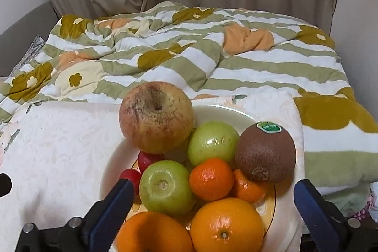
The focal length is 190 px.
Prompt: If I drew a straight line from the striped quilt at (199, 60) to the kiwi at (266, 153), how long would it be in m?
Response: 0.518

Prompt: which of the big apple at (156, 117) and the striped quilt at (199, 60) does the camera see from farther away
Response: striped quilt

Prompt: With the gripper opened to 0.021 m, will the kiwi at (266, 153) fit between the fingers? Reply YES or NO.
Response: NO

